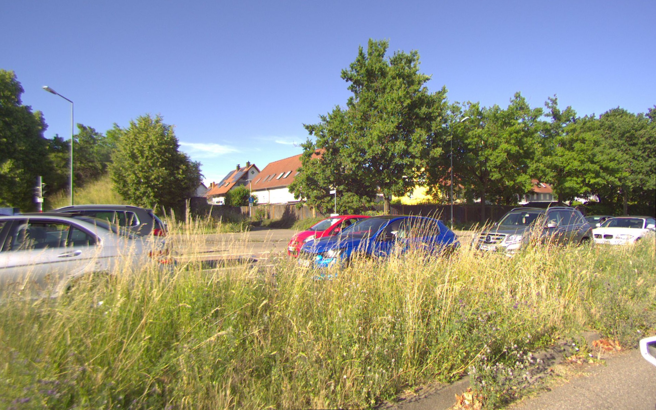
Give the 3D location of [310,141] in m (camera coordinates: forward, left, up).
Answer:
(24.84, 1.47, 4.66)

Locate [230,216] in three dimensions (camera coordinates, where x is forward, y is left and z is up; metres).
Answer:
(26.05, 7.75, -0.66)

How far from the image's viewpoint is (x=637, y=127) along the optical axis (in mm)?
39830

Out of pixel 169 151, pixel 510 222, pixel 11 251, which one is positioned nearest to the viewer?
pixel 11 251

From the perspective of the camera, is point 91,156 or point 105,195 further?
point 91,156

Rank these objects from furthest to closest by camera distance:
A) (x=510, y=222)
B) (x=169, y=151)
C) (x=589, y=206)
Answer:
(x=589, y=206) > (x=169, y=151) > (x=510, y=222)

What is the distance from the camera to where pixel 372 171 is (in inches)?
944

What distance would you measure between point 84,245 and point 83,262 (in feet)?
0.74

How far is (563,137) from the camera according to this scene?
1360 inches

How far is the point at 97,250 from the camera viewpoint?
459 centimetres

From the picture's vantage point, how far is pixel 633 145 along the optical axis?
3921cm

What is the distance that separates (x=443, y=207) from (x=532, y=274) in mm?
27932

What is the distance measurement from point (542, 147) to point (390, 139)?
1770 cm

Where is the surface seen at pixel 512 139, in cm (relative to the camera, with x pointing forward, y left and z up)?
(2569, -1392, 498)

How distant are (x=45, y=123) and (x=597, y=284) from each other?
2030 inches

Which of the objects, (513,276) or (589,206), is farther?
(589,206)

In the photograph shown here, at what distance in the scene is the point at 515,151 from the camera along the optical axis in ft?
90.5

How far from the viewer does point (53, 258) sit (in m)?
4.33

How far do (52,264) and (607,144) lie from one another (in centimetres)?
4974

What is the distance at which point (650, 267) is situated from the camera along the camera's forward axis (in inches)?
249

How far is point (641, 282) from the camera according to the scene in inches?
205

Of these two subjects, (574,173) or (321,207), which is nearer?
(321,207)

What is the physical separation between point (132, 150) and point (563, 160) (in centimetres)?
3766
